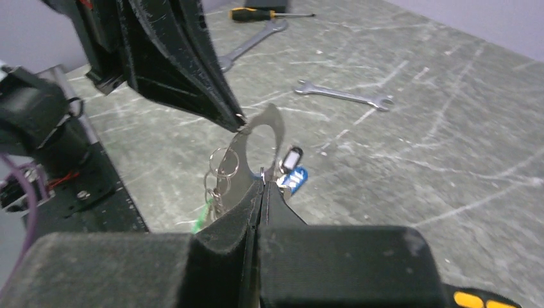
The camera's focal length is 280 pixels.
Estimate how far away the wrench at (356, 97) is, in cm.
48.0
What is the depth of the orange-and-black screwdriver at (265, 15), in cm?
66.1
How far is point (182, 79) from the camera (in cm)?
19.5
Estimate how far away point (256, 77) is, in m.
0.535
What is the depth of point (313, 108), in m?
0.474
